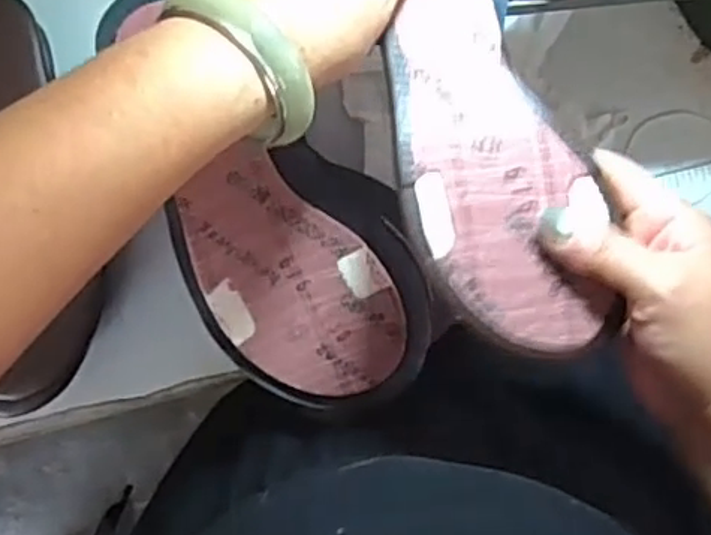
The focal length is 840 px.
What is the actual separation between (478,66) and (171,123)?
0.15 meters

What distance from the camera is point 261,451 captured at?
0.52 m

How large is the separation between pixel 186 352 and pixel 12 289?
32.6cm

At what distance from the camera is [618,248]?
339 millimetres

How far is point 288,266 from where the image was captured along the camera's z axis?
0.47 metres

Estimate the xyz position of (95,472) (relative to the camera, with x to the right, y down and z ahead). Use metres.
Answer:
(-0.381, 0.300, 1.360)

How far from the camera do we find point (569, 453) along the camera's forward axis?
1.545 ft

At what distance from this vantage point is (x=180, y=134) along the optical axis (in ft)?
0.94

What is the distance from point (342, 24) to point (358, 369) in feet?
0.73

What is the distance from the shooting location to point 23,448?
1416mm

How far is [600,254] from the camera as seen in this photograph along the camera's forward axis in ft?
1.11

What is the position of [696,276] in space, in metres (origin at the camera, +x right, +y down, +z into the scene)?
(0.137, 0.003, 0.325)

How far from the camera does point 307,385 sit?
48.5cm

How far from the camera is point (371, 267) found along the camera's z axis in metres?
0.47

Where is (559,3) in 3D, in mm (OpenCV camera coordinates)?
(102, -132, 400)

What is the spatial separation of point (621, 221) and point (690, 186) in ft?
0.81
